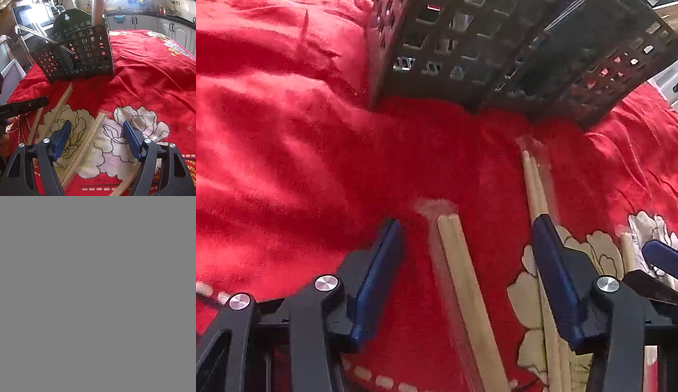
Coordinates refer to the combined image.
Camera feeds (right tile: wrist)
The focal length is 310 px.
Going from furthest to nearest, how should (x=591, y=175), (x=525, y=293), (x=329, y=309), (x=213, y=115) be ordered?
(x=591, y=175)
(x=525, y=293)
(x=213, y=115)
(x=329, y=309)

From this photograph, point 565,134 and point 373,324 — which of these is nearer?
point 373,324

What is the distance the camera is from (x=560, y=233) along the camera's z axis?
15.3cm

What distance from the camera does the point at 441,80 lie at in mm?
142

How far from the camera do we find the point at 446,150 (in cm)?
14.3

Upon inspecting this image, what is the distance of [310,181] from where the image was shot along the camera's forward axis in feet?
0.360

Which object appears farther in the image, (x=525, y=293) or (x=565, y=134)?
(x=565, y=134)

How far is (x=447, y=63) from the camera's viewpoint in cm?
13.4

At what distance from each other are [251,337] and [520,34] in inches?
5.93

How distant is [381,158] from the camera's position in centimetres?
12.7

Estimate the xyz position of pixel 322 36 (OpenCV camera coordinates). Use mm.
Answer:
(-61, -79, 135)

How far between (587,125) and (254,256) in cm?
22.7

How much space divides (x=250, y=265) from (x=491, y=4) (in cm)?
13.3

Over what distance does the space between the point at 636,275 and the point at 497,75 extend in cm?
13.1

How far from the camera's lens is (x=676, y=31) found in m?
0.125

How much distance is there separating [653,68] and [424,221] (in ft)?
0.584

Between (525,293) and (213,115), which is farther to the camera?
(525,293)

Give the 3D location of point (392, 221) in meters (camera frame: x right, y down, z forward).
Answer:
(-0.016, 0.009, 0.112)

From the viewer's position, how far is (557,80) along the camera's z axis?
0.526 feet

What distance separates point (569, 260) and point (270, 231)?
0.329 feet

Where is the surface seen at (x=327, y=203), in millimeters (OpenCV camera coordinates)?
(-41, 4, 110)

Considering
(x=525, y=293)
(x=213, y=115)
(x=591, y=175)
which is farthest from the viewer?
(x=591, y=175)

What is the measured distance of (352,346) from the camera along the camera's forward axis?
0.068m
